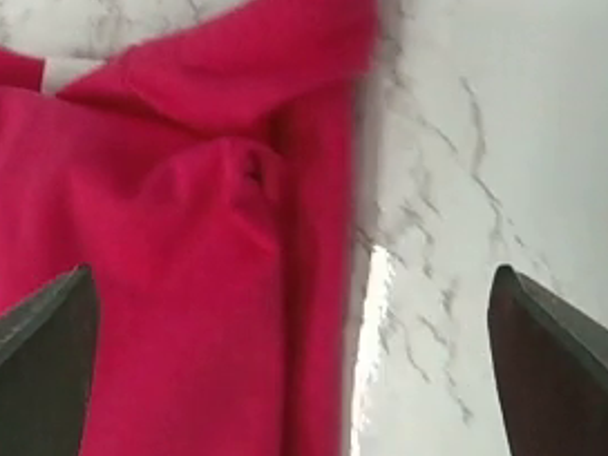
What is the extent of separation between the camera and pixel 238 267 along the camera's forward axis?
0.250 m

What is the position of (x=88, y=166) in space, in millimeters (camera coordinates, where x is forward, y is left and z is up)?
(257, 64, 18)

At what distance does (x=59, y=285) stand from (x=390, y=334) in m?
0.142

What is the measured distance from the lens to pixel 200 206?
0.814 ft

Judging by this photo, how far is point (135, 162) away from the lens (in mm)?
256

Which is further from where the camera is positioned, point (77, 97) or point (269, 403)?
point (77, 97)

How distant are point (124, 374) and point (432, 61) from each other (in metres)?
0.129

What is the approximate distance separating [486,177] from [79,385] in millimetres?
147

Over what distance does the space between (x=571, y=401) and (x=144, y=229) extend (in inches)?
6.50

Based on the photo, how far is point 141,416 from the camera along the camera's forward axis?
26.0cm

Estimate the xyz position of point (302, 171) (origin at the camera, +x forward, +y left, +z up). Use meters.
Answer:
(0.255, 0.000, 0.017)

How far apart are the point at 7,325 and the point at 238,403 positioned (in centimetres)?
14.2

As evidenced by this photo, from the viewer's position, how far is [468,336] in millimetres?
254

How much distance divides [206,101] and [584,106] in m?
0.106

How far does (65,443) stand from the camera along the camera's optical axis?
0.428 feet

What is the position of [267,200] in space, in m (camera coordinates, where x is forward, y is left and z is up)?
(0.247, 0.010, 0.008)

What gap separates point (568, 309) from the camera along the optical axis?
0.413ft

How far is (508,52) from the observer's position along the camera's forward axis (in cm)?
24.5

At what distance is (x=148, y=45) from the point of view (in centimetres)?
26.4
